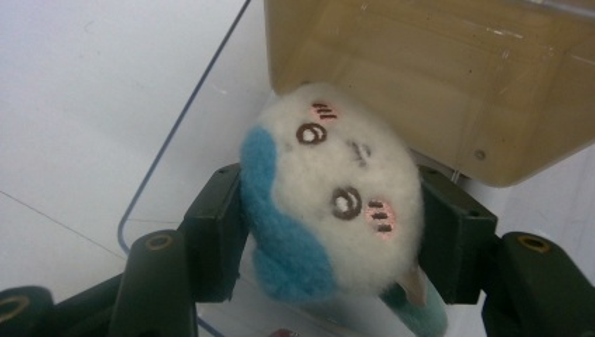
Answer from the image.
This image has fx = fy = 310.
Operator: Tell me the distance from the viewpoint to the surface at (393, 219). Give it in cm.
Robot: 6.5 cm
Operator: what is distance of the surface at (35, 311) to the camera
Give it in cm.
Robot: 5.1 cm
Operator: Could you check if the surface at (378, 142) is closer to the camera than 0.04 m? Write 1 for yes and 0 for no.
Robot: 0
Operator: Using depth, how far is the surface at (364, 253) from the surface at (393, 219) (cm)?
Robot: 1.0 cm
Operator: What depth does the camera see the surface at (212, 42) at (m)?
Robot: 0.201 m
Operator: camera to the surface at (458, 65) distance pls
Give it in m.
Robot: 0.169 m
